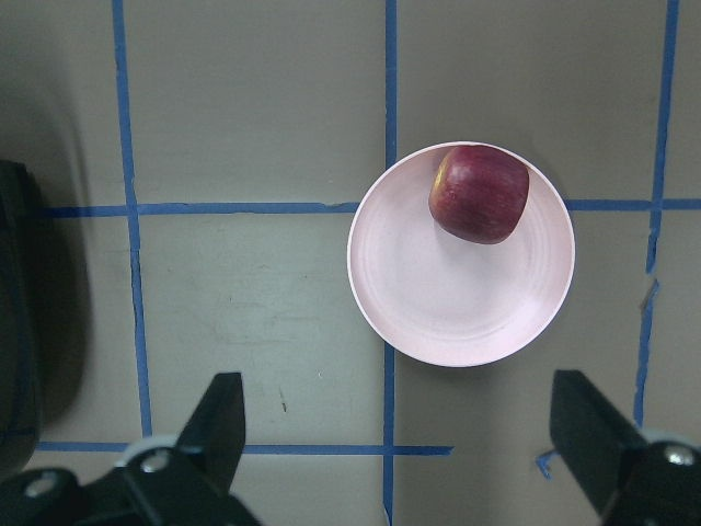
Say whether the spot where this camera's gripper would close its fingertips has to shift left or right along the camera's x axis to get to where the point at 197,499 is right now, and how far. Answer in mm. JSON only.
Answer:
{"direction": "left", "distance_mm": 38}

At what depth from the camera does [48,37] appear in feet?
1.488

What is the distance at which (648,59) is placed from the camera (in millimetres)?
444

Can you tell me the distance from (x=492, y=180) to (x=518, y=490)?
1.050ft

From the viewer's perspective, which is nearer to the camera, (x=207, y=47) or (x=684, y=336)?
(x=207, y=47)

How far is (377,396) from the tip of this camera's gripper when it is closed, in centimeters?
35.1

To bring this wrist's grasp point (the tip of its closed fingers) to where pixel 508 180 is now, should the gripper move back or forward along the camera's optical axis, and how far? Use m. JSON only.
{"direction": "forward", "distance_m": 0.225}

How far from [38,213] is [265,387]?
268mm

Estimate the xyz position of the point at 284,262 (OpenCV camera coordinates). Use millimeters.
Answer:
(-70, 2, 480)

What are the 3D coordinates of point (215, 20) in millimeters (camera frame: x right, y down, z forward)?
(-126, -211, 448)

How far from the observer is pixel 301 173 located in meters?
0.467

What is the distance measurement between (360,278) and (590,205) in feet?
0.718

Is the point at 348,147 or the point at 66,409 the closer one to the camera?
the point at 348,147

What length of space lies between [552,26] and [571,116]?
0.078 metres

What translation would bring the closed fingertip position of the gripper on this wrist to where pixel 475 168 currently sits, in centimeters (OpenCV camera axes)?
(7.6, -10.8, 22.8)

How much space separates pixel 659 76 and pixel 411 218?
0.249 meters

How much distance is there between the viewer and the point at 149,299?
0.488m

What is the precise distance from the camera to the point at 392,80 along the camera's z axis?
453mm

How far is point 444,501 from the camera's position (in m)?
0.513

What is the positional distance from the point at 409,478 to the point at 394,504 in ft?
0.105

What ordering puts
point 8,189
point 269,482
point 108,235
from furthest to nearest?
point 269,482
point 108,235
point 8,189

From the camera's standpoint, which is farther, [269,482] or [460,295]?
[269,482]

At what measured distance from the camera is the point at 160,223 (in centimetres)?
47.7

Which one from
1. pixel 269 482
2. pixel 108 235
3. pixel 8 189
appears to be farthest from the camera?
pixel 269 482

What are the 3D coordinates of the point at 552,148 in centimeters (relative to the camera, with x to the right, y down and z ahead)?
(17.2, -10.0, 45.8)

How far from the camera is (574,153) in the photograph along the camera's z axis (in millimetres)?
458

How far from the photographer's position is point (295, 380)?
0.497 metres
